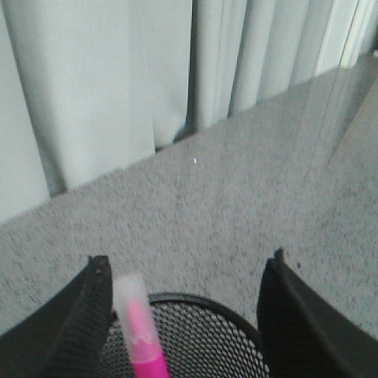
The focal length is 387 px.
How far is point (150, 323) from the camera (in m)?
0.171
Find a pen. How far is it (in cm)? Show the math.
Pixel: (139, 326)
Edges: (122, 332), (154, 324)
Size in the image = √((154 − 122)² + (332 − 324)²) = 33 px
Actual size ≈ 1.4 cm
Distance from the camera = focal length × actual size / size in the image = 387 × 1.4 / 33 = 16.4 cm
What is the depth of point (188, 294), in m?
0.187
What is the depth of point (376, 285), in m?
0.339
